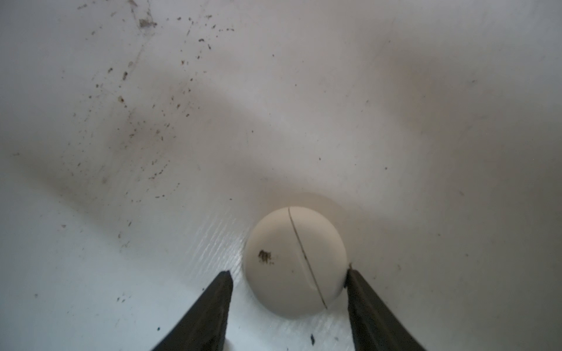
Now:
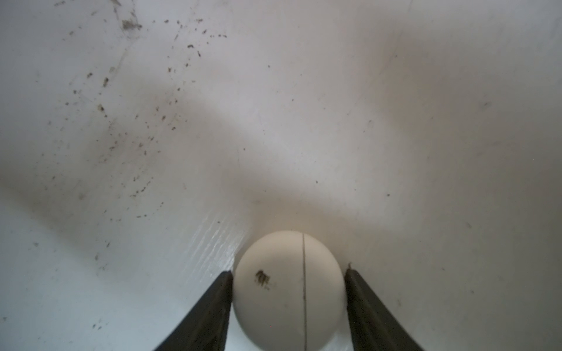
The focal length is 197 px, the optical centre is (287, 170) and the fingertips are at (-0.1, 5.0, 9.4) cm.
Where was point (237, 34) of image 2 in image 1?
[244, 27]
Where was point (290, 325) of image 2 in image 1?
[298, 286]
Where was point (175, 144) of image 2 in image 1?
[189, 129]
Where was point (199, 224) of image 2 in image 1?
[212, 202]
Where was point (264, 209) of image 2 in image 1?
[271, 187]
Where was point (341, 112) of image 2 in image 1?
[340, 94]
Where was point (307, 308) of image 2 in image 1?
[311, 266]
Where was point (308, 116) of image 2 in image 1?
[310, 99]
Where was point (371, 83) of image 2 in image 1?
[367, 66]
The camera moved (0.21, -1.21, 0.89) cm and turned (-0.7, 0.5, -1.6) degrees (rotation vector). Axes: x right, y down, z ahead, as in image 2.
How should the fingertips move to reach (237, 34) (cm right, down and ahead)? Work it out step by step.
In image 1: (244, 27)
Lens distortion: small, but non-square pixels can throw off triangulation
Depth ≈ 10.2 cm
Right of the camera ≈ -2.6 cm
Down from the camera ≈ -6.6 cm
Offset = (right, down, depth) - fingertips = (-2.6, -6.6, 10.2) - (-0.1, 5.0, 9.4) = (-2.5, -11.6, 0.8) cm
If I closed now, would that point be between the fingertips? no
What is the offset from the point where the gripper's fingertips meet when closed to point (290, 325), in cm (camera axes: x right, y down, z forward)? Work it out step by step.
In image 1: (298, 286)
Lens distortion: small
Without the rotation = (298, 286) rotated by (0.7, -0.5, 1.6) degrees = (293, 283)
Parallax in y = 283 - 325 = -42 px
Pixels from centre = 283 - 170 = 113 px
Depth = (focal length * move down - pixels from centre * move ahead) / parallax = (197 * (-1.21) - 113 * 0.89) / (-42) = (-238.37 - 100.57) / (-42) = -338.94 / (-42) = 8.1 cm
Right of the camera ≈ 0.1 cm
Down from the camera ≈ 6.0 cm
Offset = (right, down, depth) - fingertips = (0.1, 6.0, 8.1) - (-0.1, 5.0, 9.4) = (0.2, 1.0, -1.3) cm
If I closed now, would that point be between the fingertips? yes
